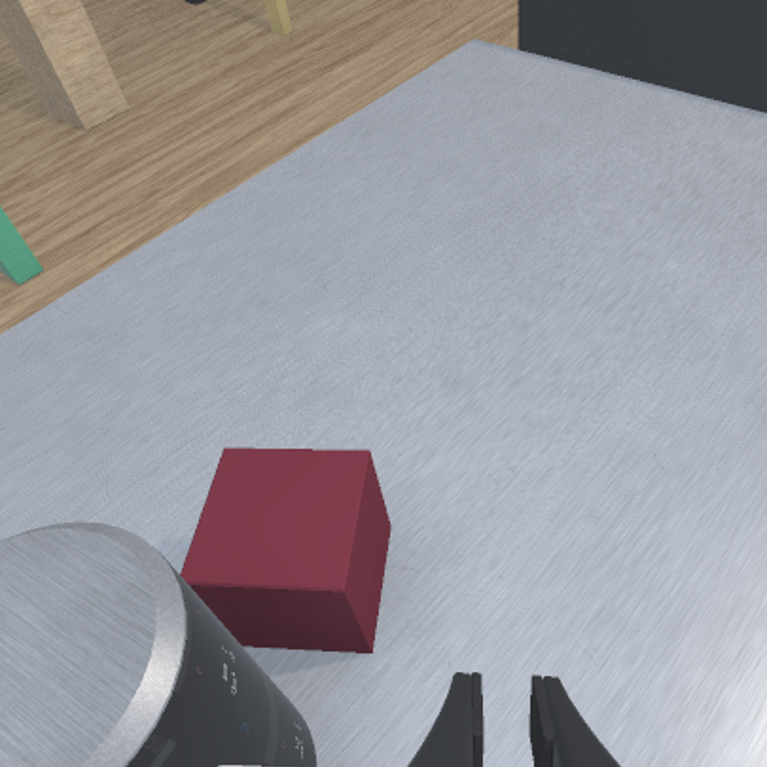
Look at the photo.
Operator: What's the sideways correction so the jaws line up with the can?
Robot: 8.5 cm left.
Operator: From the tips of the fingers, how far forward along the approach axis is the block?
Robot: Around 8.1 cm.
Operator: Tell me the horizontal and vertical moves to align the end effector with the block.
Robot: 6.4 cm left, then 0.5 cm up.
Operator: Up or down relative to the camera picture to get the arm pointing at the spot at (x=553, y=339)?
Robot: Up.
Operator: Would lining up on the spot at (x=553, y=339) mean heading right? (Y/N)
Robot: Y.
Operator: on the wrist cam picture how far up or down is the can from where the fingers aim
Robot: 0.7 cm up.
